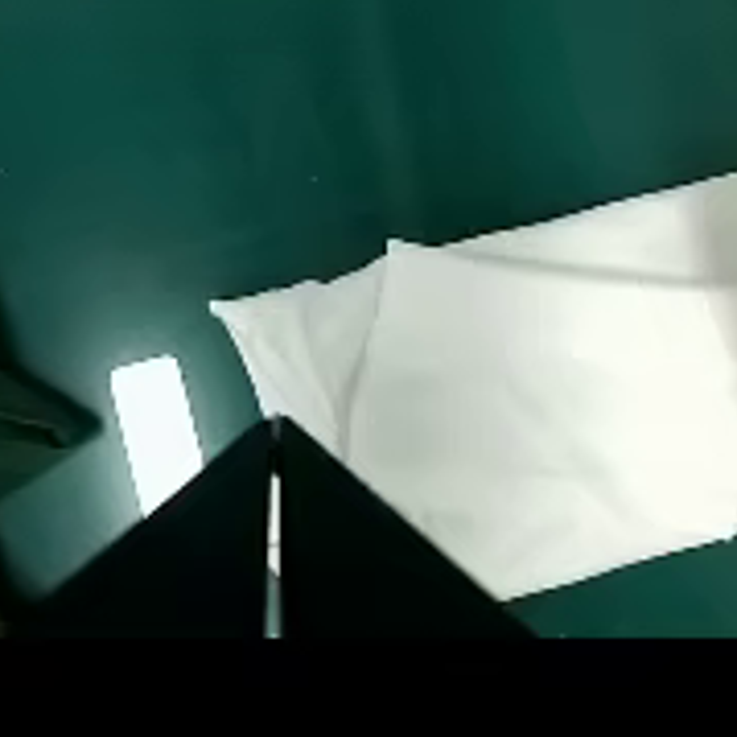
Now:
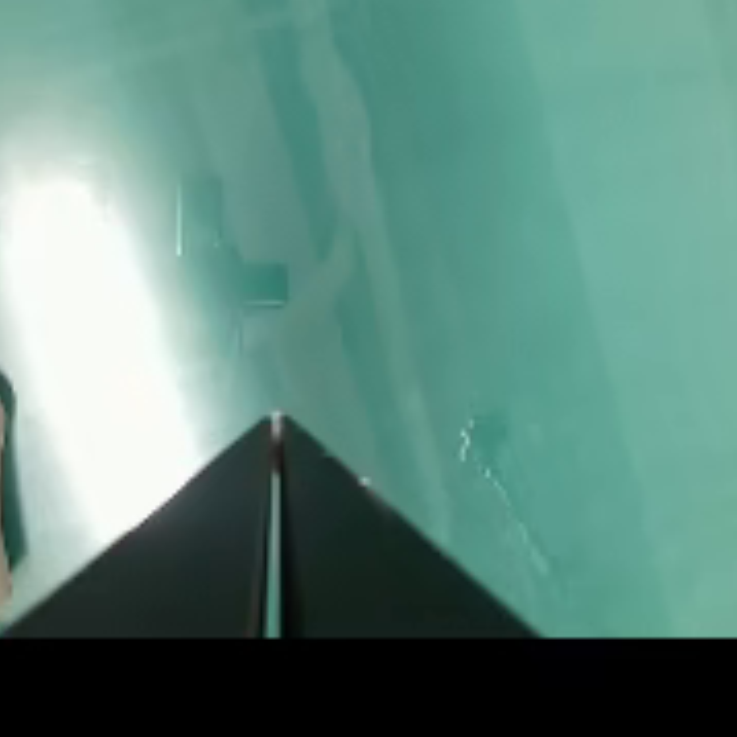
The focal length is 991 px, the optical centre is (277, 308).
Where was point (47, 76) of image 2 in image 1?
[165, 293]
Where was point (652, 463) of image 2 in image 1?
out of view
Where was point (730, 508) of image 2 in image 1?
out of view
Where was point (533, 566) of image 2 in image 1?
out of view
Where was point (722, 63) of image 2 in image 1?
out of view
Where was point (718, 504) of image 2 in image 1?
out of view
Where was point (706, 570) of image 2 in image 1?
out of view
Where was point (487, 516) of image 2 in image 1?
out of view
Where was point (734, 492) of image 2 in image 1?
out of view
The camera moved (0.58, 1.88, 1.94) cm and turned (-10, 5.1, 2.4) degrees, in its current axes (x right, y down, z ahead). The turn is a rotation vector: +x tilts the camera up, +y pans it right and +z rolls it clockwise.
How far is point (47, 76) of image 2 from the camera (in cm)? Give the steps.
Match in image 1: (165, 293)
Lens distortion: small
With the camera's turn undone = (165, 293) rotated by (10, -5.1, -2.4) degrees = (67, 123)
Disparity in y = 123 - 76 = 47 px
Pixels from centre = 123 - 308 = -185 px
Depth = (focal length * move down - pixels from centre * move ahead) / disparity = (991 * 1.88 - (-185) * 1.94) / 47 = (1863.08 - (-358.9)) / 47 = 2221.98 / 47 = 47.3 cm
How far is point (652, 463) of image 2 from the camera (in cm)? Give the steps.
Match in image 1: out of view, so can't triangulate
Depth by eye ≈ 48.7 cm
